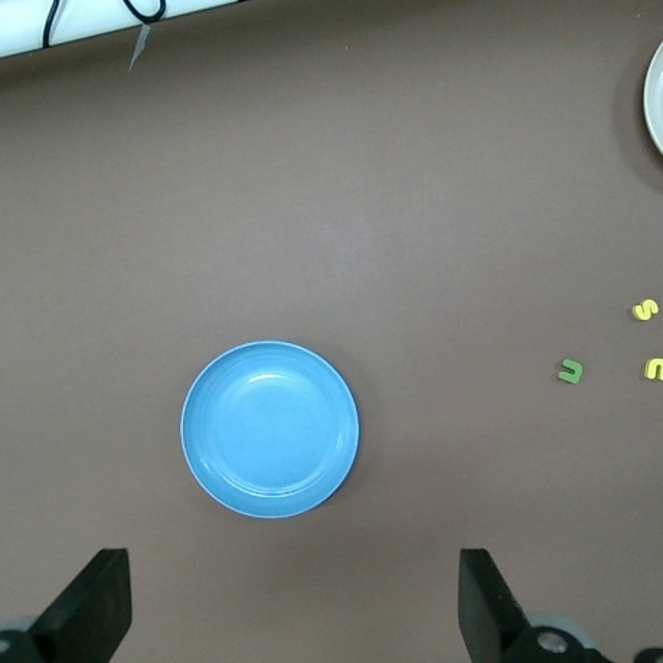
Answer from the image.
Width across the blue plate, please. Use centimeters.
19.7 cm
